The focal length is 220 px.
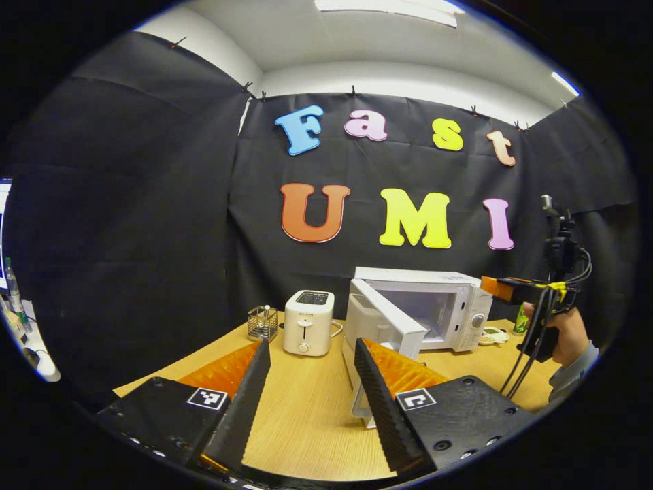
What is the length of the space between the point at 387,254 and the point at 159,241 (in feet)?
3.17

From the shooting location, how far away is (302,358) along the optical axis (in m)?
0.50

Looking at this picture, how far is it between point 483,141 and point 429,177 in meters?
0.56

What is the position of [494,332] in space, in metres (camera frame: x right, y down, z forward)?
(0.660, 0.381, 0.593)

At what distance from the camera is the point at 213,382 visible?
74mm

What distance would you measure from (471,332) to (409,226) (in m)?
0.62

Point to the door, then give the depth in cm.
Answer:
[379,327], 29.8 cm

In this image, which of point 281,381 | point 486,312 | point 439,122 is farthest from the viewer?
point 439,122

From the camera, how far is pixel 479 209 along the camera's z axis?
91.5cm

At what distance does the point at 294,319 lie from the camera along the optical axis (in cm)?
50.5

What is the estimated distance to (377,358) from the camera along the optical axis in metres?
0.11

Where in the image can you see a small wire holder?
(262, 322)

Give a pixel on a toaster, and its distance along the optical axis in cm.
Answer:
(309, 323), 49.8 cm

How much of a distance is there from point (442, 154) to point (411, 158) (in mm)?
202

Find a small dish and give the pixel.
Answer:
(492, 335)

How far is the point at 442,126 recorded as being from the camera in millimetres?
961

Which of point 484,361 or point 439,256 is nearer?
point 484,361

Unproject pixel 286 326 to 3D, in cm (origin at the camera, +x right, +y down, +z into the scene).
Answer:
(-10.1, 23.7, 51.5)

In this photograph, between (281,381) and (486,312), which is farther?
(486,312)

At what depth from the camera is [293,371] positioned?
0.42m

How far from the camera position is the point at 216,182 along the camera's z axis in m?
0.89
